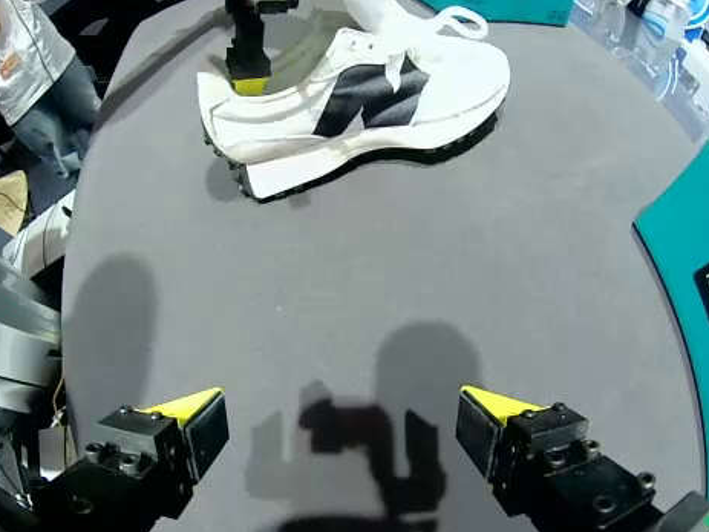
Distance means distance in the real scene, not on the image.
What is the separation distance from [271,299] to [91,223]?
0.267 m

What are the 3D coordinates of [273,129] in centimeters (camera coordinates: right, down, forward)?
(-6.0, -10.4, 22.5)

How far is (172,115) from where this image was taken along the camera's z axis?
0.351 m

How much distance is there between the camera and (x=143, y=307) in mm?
245

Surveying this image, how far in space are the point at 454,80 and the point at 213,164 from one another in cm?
24.9

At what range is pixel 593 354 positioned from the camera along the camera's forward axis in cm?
20.4

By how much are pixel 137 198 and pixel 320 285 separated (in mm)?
240

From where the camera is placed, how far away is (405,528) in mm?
168

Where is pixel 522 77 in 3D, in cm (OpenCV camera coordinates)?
(22.7, -25.4, 34.0)

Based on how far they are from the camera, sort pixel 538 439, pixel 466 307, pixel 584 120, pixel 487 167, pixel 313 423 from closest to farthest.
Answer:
pixel 538 439 < pixel 313 423 < pixel 466 307 < pixel 487 167 < pixel 584 120

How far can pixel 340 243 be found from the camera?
257 millimetres

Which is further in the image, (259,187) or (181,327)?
(259,187)

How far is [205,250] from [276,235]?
0.066 m

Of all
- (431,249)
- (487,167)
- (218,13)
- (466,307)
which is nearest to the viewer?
(466,307)

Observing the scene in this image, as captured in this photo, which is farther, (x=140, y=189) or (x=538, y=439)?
(x=140, y=189)

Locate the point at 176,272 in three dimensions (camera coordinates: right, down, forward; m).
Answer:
(-0.157, 0.004, 0.257)

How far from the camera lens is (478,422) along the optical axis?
0.307 ft

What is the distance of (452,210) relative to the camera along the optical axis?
10.33 inches

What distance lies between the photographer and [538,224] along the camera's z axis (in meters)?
0.253

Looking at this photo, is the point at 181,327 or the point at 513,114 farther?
the point at 513,114

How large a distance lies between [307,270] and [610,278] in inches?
10.64

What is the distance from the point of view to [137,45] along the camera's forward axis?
507mm
